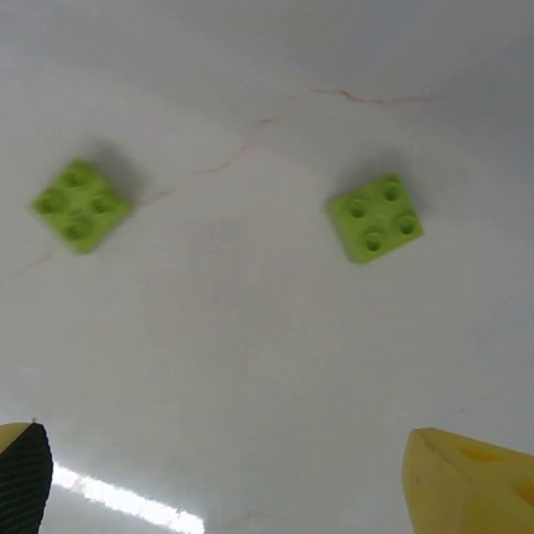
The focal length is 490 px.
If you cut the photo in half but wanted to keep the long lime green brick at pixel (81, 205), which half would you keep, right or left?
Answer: Left.
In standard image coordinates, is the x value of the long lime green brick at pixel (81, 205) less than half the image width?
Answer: Yes.
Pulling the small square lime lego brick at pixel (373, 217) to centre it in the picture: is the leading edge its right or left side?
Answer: Left.
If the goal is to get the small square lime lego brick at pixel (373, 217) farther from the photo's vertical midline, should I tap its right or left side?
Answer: Left.
